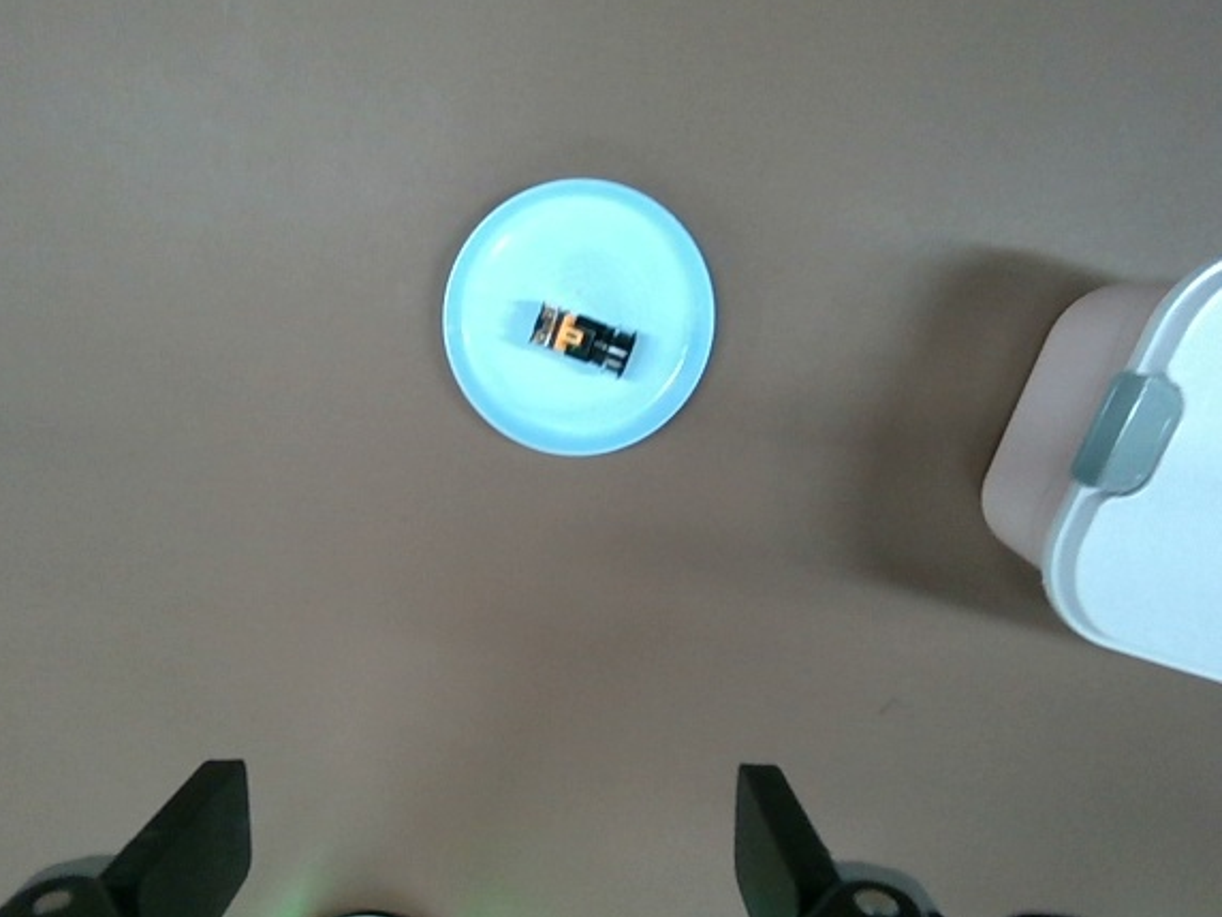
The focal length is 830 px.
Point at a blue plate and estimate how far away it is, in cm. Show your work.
Position in the image: (588, 246)
Edge pixels: (577, 180), (577, 454)
Size in pixels = 454 - 180 = 274 px
Actual size: about 18.5 cm
Depth = focal length * actual size / size in pixels = 830 * 18.5 / 274 = 56.0 cm
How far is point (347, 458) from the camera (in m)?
0.613
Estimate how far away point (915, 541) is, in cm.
62.4
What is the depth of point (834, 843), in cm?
69.5
